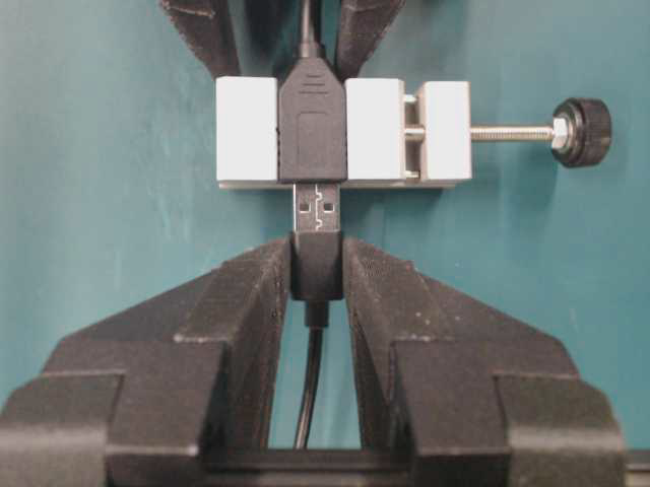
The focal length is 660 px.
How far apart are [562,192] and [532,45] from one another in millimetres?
42

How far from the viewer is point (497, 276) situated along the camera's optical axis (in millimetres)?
186

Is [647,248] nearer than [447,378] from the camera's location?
No

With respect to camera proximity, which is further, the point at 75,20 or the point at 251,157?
the point at 75,20

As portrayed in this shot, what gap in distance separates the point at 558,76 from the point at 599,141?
2.9 centimetres

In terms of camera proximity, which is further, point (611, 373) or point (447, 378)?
point (611, 373)

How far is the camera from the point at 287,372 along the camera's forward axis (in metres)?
0.18

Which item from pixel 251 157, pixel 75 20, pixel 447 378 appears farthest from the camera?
pixel 75 20

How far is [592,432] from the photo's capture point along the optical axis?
0.226ft

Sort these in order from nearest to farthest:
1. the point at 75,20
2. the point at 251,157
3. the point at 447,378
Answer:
the point at 447,378, the point at 251,157, the point at 75,20

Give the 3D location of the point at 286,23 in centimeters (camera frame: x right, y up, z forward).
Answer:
(-0.9, 6.2, 17.8)

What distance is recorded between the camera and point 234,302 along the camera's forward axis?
0.10 meters

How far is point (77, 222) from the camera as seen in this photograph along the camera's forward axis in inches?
7.03

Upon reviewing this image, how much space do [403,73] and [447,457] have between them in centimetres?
13.6

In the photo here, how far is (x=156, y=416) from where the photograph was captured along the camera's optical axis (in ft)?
0.23

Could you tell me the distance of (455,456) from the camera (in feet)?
0.21

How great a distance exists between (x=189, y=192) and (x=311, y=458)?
115mm

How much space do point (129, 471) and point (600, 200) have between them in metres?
0.16

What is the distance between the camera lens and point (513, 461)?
0.215 ft

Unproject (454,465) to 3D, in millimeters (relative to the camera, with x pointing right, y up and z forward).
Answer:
(13, -21, 66)

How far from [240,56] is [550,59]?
3.38 inches

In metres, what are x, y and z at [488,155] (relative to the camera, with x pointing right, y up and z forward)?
(0.047, 0.027, 0.184)

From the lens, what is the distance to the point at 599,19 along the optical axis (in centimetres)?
18.4
